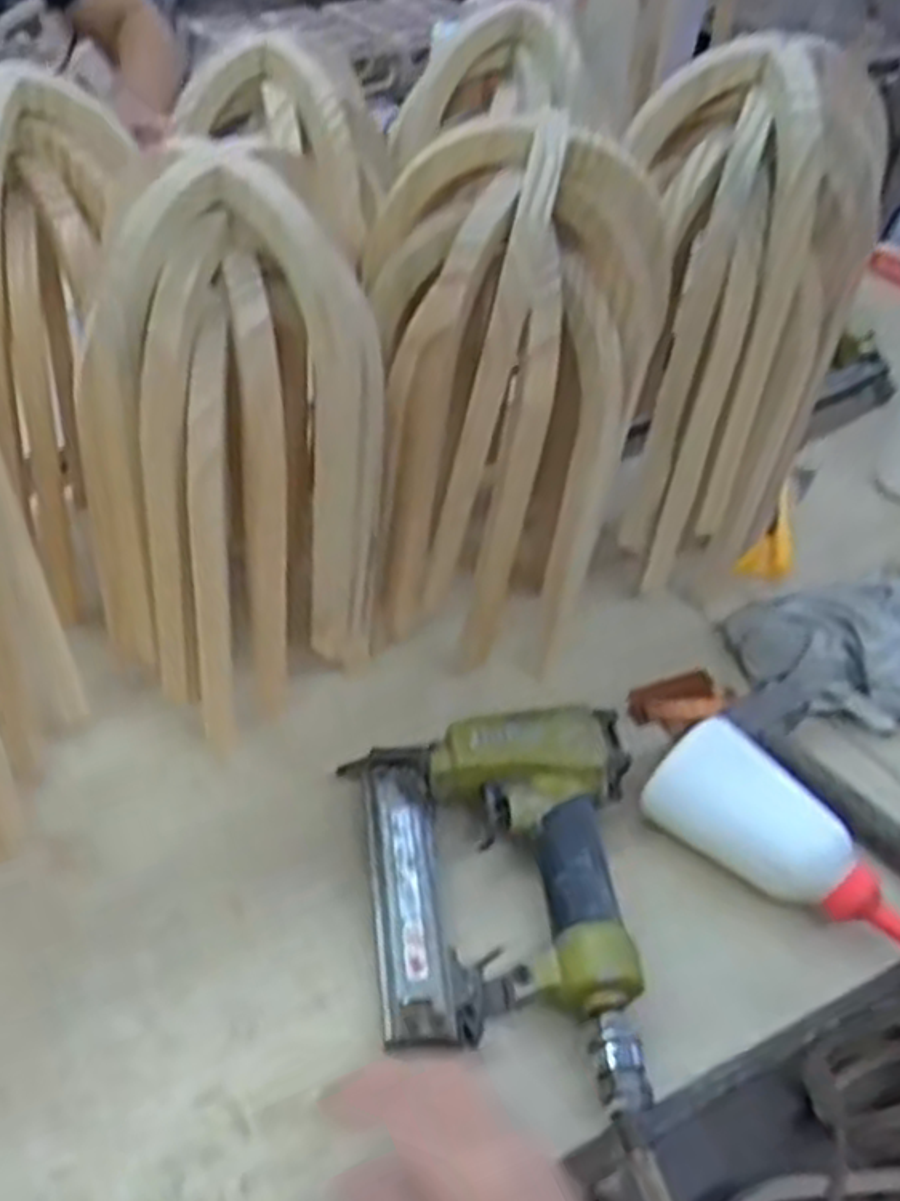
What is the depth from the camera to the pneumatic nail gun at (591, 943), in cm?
52.0
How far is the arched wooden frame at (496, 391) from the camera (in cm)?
56.5
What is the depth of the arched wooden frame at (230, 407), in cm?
54.0
